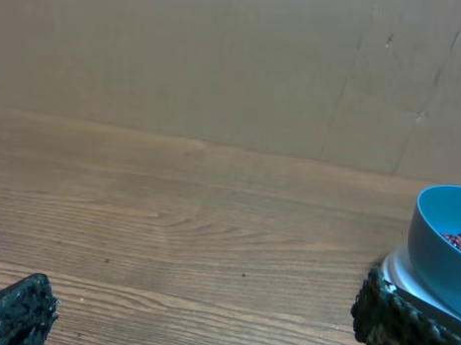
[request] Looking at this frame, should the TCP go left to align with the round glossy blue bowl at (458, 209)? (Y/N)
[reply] N
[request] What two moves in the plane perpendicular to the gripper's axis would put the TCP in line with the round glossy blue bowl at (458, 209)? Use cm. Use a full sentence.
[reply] The in-plane displacement from the gripper axis to the round glossy blue bowl at (458, 209) amounts to 27.3 cm to the right and 11.3 cm down.
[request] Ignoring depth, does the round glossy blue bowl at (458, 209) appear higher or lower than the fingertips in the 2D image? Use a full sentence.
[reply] In the 2D image, the round glossy blue bowl at (458, 209) appears higher than the fingertips.
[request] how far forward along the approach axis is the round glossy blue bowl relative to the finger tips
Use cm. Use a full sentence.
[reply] Along where the gripper points, the separation between its tips and the round glossy blue bowl is 23.2 cm.
